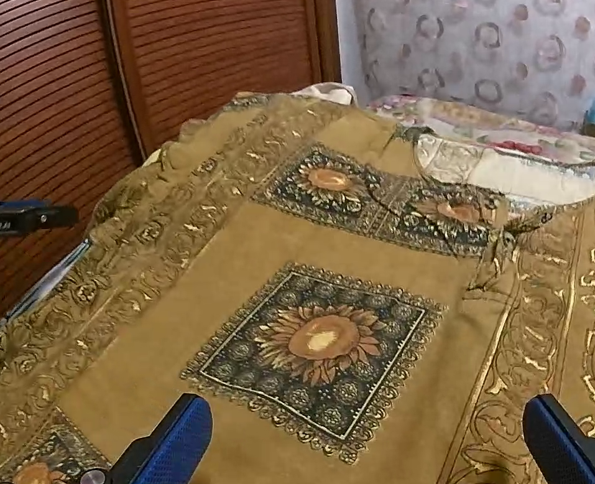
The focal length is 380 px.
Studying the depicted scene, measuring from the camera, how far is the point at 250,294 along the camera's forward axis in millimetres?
235

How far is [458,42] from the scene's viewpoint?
1.719m

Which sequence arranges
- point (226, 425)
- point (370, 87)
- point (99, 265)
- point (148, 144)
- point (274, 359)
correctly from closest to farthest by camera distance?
1. point (226, 425)
2. point (274, 359)
3. point (99, 265)
4. point (148, 144)
5. point (370, 87)

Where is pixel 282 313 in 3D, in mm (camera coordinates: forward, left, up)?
(219, 9, -40)

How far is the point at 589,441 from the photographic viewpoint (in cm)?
6.9

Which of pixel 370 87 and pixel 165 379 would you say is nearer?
pixel 165 379

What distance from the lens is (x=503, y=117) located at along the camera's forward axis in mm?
1208

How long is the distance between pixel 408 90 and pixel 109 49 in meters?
1.735

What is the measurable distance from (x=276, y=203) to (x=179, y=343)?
0.131 metres

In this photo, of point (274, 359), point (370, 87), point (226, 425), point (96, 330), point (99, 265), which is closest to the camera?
point (226, 425)

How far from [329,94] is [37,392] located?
1.344 feet

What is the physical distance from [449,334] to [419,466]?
0.074m

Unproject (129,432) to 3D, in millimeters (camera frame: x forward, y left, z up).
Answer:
(170, 91, -92)

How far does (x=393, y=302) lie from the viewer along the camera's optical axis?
0.693 ft

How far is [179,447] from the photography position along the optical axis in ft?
0.307

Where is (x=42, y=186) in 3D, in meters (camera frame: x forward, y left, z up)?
(0.703, 0.553, 0.135)

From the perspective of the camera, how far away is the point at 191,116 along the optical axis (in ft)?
3.116

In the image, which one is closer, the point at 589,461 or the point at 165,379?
the point at 589,461

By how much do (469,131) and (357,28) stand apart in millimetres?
1266

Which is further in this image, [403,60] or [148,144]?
[403,60]

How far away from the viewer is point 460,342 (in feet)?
0.574

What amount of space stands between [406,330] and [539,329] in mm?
72

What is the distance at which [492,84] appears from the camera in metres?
1.727
